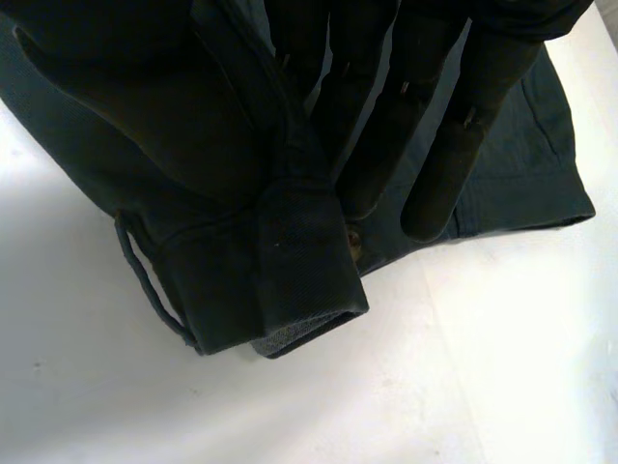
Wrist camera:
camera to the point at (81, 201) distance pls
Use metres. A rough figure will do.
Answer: 0.15 m
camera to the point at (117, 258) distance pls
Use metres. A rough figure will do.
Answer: 0.15 m
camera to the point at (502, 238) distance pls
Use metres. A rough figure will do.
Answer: 0.27 m
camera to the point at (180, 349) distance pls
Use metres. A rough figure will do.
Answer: 0.16 m
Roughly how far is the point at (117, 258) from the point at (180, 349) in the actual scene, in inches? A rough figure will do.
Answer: 2 in
